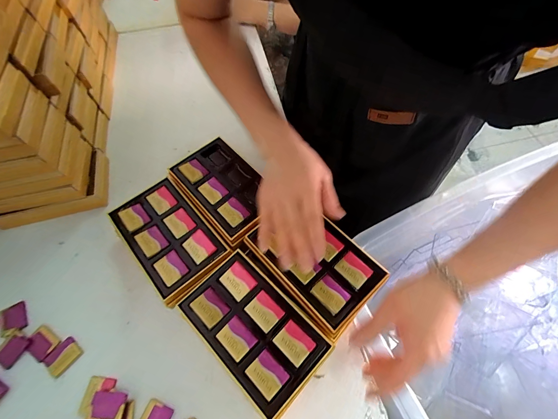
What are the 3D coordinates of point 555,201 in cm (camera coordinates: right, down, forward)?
(26.7, -0.7, 27.1)

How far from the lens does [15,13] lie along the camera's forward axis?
372 mm

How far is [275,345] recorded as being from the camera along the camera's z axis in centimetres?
31.3

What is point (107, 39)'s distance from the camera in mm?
663

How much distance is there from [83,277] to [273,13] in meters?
0.72

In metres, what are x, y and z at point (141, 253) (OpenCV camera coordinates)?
(-0.180, 0.057, 0.368)

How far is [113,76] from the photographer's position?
640 mm

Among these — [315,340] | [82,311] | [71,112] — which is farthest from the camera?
[71,112]

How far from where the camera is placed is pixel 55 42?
0.44 meters

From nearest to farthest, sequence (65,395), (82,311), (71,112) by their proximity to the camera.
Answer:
1. (65,395)
2. (82,311)
3. (71,112)

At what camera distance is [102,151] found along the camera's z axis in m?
0.51

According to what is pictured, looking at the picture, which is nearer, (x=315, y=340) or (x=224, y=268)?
(x=315, y=340)

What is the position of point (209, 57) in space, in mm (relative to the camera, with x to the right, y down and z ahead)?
(-85, -184, 341)

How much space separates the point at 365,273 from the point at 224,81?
0.29 meters

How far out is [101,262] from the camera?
439 mm

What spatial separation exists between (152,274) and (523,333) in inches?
28.58

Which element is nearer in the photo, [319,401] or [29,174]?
[319,401]

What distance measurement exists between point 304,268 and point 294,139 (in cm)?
15.6

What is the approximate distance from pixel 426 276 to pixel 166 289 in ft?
0.97

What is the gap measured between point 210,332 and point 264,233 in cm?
12.8

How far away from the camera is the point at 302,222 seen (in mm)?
297

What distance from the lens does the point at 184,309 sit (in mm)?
335

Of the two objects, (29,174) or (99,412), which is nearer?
(99,412)
